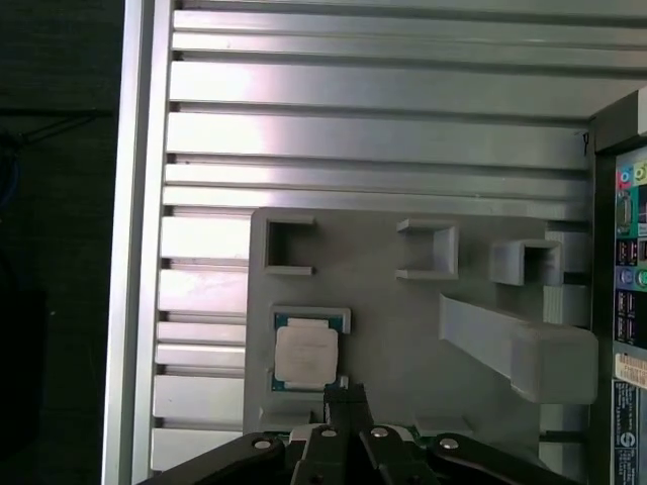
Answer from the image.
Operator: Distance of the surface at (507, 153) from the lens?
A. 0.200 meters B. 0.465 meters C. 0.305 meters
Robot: C
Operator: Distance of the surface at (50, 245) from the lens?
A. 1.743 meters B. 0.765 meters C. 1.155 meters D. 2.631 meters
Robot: C
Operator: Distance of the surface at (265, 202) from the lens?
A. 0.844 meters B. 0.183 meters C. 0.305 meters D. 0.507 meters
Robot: C
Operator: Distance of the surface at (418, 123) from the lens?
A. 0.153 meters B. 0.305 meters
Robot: B
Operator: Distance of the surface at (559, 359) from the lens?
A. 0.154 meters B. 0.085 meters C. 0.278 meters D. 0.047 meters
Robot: A
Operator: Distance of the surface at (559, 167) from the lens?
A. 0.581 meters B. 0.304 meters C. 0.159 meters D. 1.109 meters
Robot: B
